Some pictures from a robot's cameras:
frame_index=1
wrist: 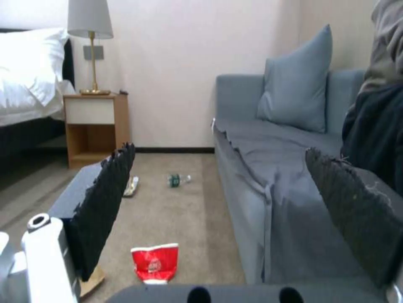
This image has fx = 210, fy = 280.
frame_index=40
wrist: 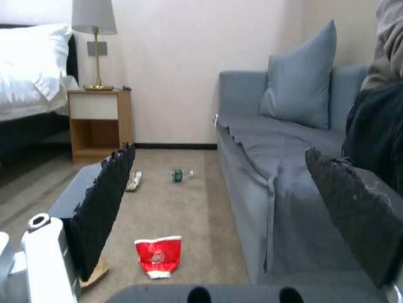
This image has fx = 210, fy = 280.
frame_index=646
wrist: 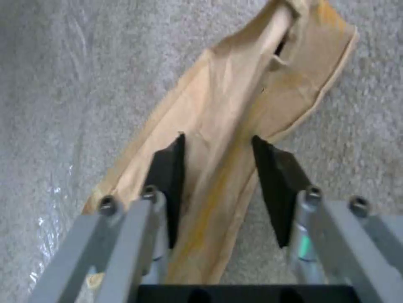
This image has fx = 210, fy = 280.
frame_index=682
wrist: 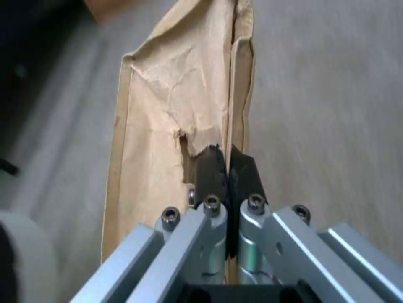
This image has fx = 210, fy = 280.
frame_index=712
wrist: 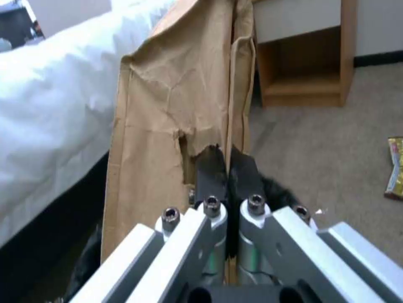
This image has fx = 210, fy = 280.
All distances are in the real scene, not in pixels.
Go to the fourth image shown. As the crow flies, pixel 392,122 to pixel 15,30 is 44in.
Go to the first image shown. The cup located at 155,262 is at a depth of 29in.
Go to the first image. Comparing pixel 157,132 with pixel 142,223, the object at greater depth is pixel 157,132.
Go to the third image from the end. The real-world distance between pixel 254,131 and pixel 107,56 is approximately 6in.
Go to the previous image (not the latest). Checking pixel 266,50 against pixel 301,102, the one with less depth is pixel 301,102.
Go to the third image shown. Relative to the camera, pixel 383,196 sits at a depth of 5in.
